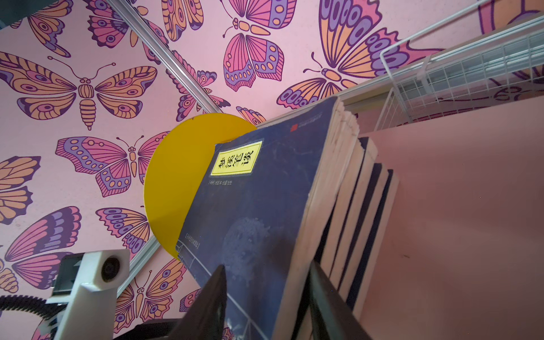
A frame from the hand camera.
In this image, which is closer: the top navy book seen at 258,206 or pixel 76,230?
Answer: top navy book seen at 258,206
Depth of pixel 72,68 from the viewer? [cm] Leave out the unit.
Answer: 48.3
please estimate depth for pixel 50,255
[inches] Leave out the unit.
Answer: 18.0
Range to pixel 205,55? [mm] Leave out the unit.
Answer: 488
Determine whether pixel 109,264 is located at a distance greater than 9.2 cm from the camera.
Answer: yes
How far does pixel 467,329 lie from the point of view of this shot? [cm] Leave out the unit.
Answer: 7.9
